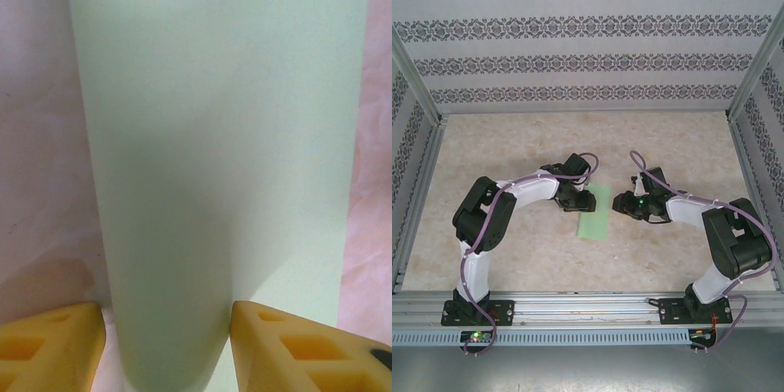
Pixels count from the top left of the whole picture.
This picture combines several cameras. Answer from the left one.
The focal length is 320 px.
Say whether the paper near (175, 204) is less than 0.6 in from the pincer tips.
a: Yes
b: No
b
